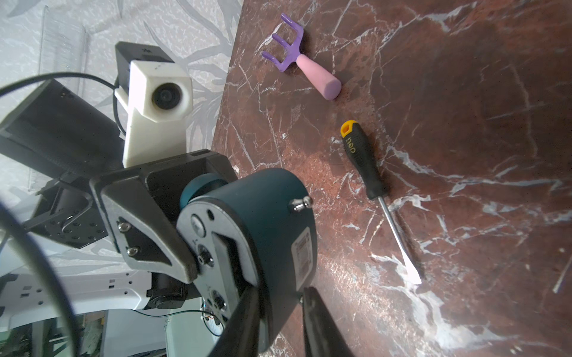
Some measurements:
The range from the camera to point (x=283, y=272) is 9.5 centimetres.
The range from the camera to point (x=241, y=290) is 9.6 centimetres.
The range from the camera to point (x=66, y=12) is 45.6 centimetres.
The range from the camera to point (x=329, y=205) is 26.1 centimetres.
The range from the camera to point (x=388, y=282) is 19.6 centimetres.
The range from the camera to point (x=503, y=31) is 15.1 centimetres.
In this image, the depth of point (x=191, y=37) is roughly 59.4 centimetres.
